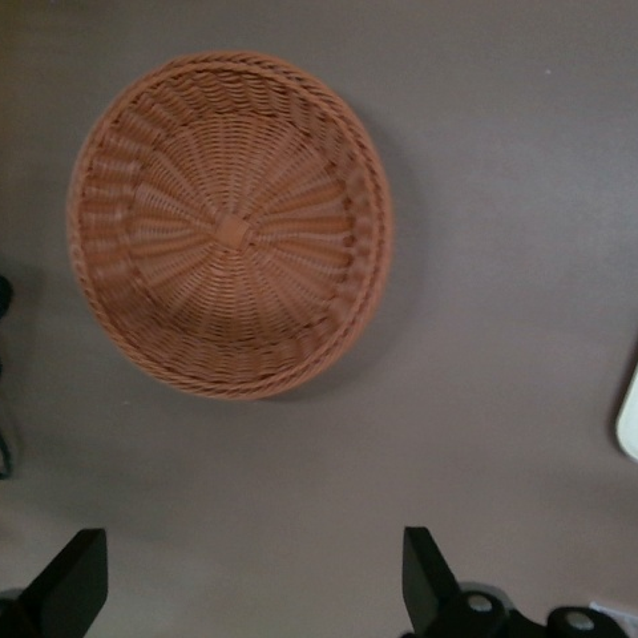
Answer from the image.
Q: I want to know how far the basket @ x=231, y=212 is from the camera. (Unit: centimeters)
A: 48.6 centimeters.
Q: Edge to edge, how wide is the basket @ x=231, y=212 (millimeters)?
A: 293 millimeters.
